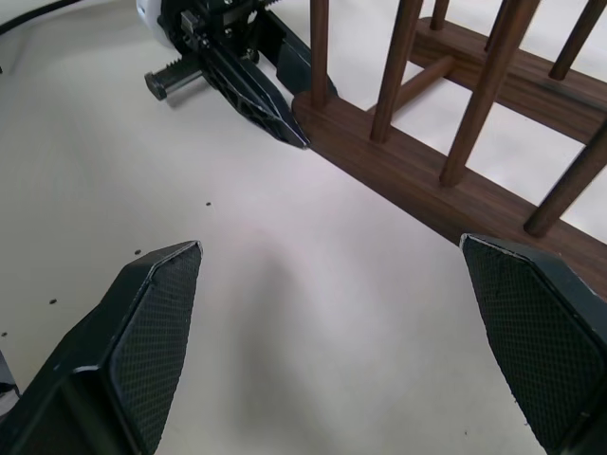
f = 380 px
- point x=14, y=326/point x=435, y=116 farther from lens: Point x=435, y=116
- point x=541, y=129 distance to camera: 8.2 inches
- point x=521, y=404 distance to camera: 3.0 inches
- point x=547, y=388 z-depth: 2.6 inches
- nearer to lens (point x=487, y=86 / point x=163, y=79): Point x=487, y=86
- range point x=487, y=86 to point x=435, y=116: 3.6 inches
